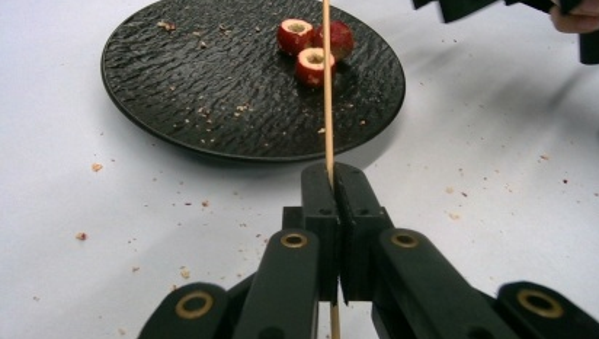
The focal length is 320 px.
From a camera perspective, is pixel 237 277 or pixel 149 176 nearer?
pixel 237 277

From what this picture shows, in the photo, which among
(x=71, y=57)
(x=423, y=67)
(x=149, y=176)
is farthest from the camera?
(x=423, y=67)

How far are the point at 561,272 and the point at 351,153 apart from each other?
132 millimetres

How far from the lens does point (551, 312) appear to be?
0.177 feet

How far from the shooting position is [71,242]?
14.6 centimetres

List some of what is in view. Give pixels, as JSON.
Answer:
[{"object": "thin wooden skewer", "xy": [326, 85]}]

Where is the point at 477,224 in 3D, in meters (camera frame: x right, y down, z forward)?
(0.103, 0.032, 0.183)

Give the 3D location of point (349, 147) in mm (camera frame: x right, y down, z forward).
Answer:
(28, -12, 178)

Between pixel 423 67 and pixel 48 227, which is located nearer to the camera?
pixel 48 227

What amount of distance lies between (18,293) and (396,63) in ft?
0.851

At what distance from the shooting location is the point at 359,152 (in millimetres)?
208

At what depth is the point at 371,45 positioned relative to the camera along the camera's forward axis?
25.9 cm

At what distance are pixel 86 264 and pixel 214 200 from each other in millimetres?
64

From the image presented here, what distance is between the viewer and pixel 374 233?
0.075 meters

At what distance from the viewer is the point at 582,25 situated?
24.2 centimetres

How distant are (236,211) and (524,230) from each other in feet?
0.547

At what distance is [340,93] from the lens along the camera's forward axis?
0.745 feet

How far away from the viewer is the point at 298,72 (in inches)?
8.81
